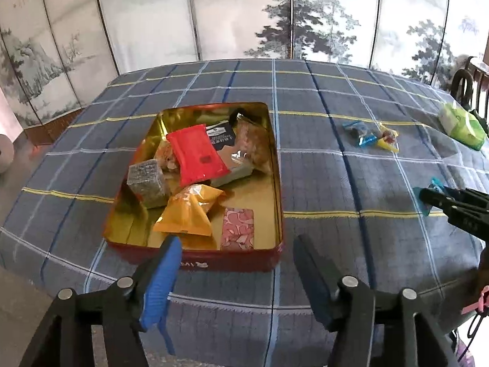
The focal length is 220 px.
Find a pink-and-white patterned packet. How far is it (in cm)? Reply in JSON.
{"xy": [237, 229], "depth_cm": 21.1}
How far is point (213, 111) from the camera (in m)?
0.336
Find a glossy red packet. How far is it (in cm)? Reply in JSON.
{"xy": [196, 154], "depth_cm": 27.8}
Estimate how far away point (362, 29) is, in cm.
82.0
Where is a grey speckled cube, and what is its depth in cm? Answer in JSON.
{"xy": [146, 182], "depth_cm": 22.2}
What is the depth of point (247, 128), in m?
0.311
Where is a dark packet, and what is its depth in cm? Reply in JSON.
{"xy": [220, 134], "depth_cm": 32.5}
